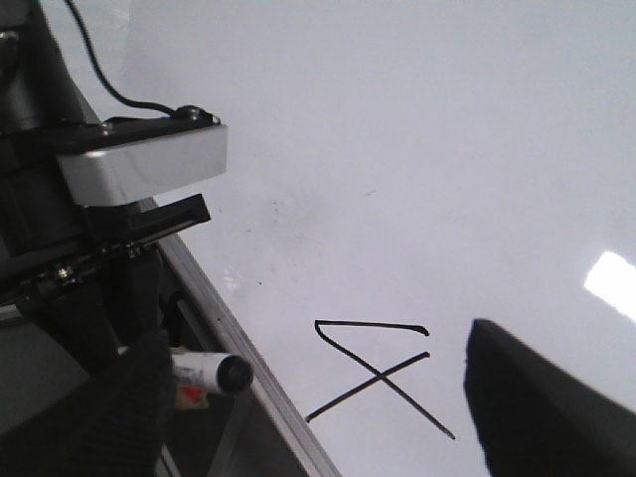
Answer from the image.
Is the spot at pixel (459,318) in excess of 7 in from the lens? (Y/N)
Y
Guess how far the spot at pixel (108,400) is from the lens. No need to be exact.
0.08 m
